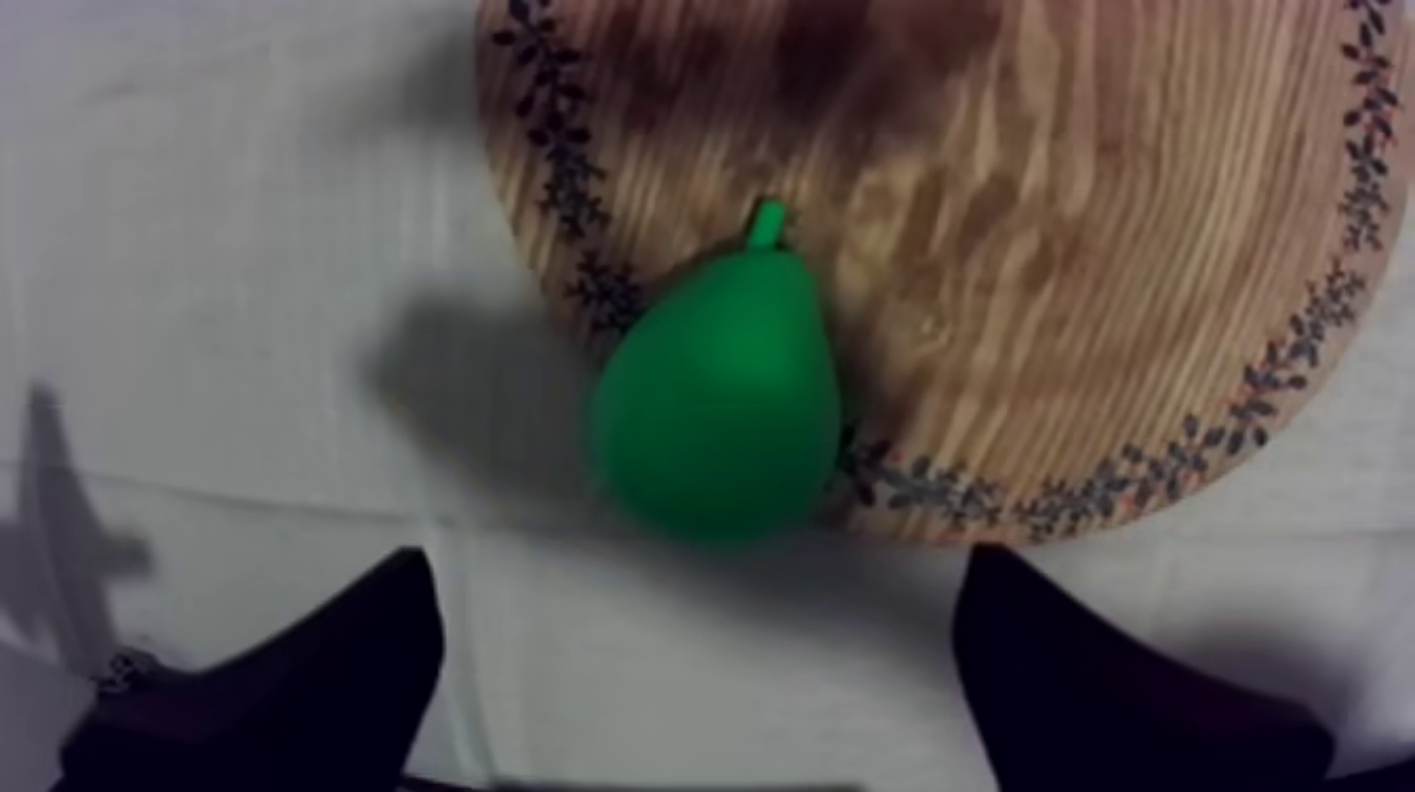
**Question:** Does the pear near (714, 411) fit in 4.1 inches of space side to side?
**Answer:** yes

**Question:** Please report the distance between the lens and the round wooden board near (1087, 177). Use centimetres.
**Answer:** 22.4

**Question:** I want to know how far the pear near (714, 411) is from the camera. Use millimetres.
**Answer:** 188

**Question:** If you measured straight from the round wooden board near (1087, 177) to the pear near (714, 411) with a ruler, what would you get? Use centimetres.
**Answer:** 13.6

